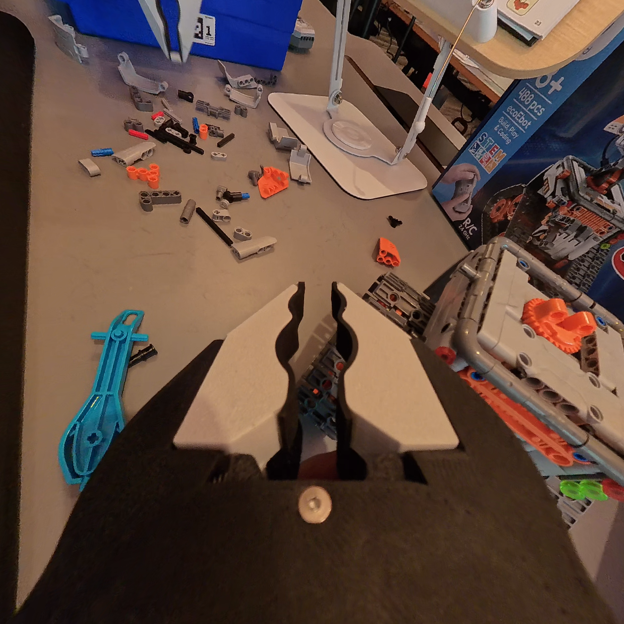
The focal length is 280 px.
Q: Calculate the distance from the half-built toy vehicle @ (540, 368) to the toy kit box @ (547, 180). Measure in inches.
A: 10.7
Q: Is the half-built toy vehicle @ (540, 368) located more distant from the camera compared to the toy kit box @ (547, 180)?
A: Nope.
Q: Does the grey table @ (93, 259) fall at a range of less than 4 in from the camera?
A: Nope.
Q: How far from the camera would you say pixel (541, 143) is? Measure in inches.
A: 10.9
